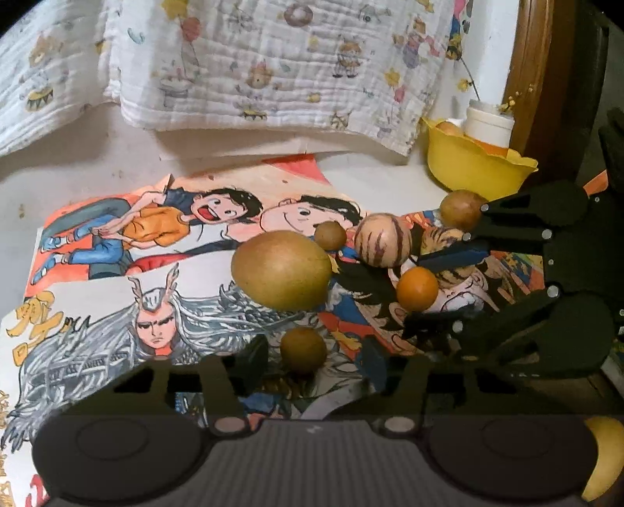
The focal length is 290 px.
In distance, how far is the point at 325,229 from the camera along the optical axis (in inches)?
9.96

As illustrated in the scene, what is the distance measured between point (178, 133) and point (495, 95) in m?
0.586

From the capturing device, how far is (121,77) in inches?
6.68

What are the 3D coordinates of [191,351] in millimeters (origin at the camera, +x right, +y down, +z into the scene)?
(-77, 51, 162)

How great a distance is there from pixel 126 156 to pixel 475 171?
46.7 centimetres

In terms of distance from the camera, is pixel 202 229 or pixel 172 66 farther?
pixel 202 229

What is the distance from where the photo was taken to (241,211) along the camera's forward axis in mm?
300

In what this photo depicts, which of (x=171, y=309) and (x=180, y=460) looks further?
(x=171, y=309)

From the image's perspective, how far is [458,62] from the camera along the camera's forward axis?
39.1 cm

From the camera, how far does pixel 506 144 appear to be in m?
0.356

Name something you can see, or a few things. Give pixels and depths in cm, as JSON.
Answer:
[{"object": "small brown fruit", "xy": [303, 349], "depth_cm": 15.5}, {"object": "quilted printed cloth", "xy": [273, 70], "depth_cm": 26.5}, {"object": "yellow bowl", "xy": [468, 168], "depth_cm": 36.7}, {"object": "cartoon poster", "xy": [117, 250], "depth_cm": 22.0}]

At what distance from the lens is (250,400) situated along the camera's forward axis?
142 millimetres

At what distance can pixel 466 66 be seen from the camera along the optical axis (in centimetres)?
40.6

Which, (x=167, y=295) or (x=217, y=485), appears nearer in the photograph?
(x=217, y=485)

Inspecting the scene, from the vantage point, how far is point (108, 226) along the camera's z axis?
23.9cm

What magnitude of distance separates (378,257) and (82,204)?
0.335 meters

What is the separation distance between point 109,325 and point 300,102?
31.0 centimetres

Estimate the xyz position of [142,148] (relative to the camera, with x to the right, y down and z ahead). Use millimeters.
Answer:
(-200, -141, 269)
